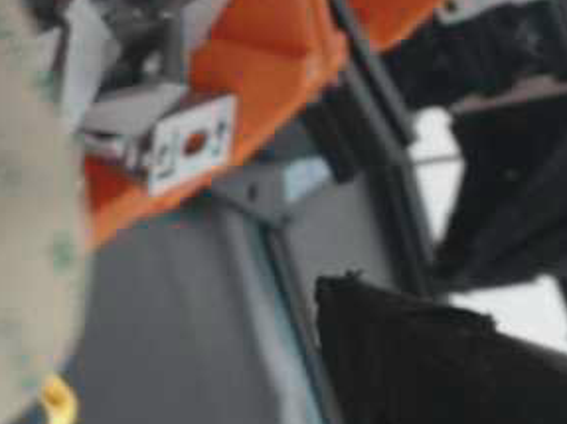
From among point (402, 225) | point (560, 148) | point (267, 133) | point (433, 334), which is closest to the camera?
point (433, 334)

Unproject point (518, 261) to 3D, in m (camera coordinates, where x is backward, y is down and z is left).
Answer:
(-0.375, 0.014, -0.068)

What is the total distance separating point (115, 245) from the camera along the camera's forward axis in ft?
2.18

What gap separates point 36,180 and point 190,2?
12.2cm

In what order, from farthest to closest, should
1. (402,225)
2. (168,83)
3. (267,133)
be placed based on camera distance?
(402,225), (267,133), (168,83)

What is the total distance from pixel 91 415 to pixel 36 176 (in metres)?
0.49

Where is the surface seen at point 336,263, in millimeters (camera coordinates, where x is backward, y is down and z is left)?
(-837, 34, -35)

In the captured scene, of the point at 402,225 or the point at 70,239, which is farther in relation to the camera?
the point at 402,225

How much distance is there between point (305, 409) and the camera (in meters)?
0.80

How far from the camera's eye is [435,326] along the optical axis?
0.13 metres

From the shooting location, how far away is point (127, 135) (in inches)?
11.12

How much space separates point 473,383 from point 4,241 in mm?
68

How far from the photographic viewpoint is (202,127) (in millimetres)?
303

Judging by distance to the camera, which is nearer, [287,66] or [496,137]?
[287,66]

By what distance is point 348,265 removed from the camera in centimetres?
84.8

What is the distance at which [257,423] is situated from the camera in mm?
754

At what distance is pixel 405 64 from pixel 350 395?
546 mm

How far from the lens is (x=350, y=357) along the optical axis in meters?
0.15

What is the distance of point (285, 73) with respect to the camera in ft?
0.99

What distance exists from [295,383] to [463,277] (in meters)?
0.43

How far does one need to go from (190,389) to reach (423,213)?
0.885 ft

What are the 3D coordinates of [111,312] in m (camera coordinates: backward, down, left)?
(-0.657, 0.053, 0.090)

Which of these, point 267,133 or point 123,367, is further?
point 123,367
